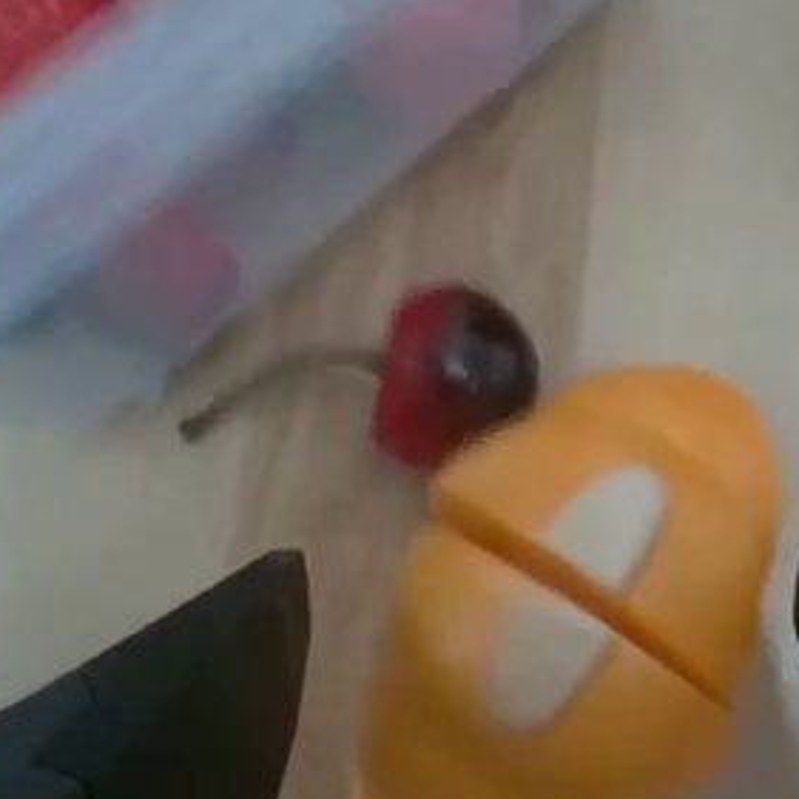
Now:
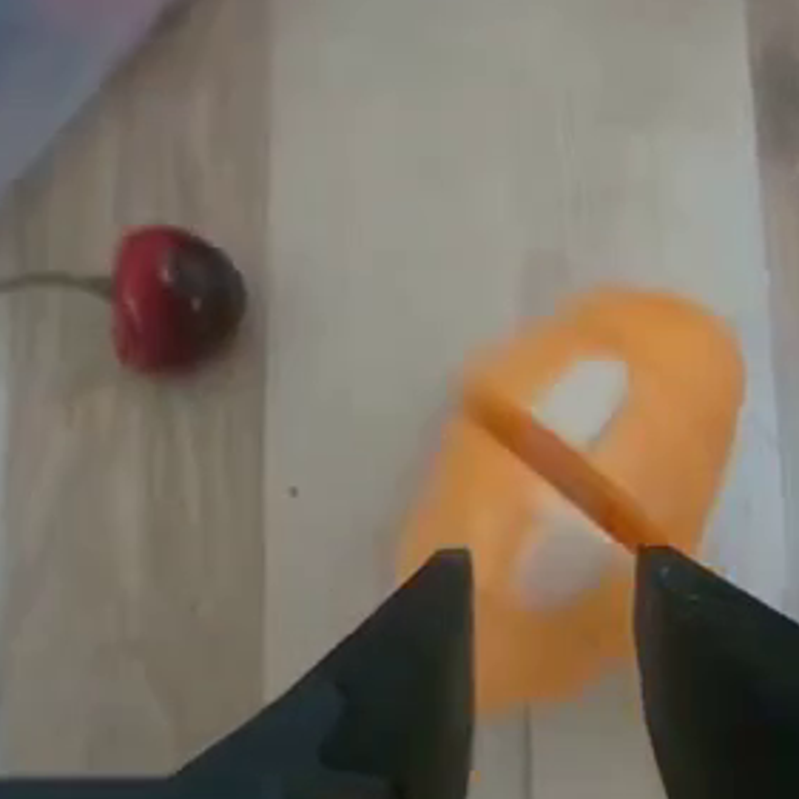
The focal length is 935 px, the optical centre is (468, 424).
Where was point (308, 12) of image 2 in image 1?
[642, 122]
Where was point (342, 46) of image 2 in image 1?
[680, 164]
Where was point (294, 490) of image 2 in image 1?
hidden
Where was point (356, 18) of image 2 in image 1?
[698, 135]
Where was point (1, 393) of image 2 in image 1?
[232, 511]
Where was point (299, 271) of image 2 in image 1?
hidden
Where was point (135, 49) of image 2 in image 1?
[440, 139]
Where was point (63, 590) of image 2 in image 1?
hidden
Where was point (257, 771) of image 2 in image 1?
on the gripper
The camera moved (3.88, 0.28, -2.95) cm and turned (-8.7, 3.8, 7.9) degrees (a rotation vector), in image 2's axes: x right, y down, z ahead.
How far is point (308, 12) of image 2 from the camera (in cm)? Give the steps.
Match in image 1: (642, 122)
Lens distortion: small
Without the rotation = (642, 122) rotated by (8.7, -3.8, -7.9) degrees = (532, -59)
Disparity in x = 532 - 308 = 224 px
Pixels from centre = 532 - 468 = 64 px
Depth = (focal length × move right - pixels from centre × move ahead) / disparity = (935 × 3.88 - 64 × (-2.95)) / 224 = (3627.8 - (-188.8)) / 224 = 3816.6 / 224 = 17.0 cm
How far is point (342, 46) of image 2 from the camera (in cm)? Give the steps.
Match in image 1: (680, 164)
Lens distortion: small
Without the rotation = (680, 164) rotated by (8.7, -3.8, -7.9) degrees = (577, -17)
Disparity in x = 577 - 342 = 235 px
Pixels from centre = 577 - 468 = 109 px
Depth = (focal length × move right - pixels from centre × move ahead) / disparity = (935 × 3.88 - 109 × (-2.95)) / 235 = (3627.8 - (-321.55)) / 235 = 3949.35 / 235 = 16.8 cm
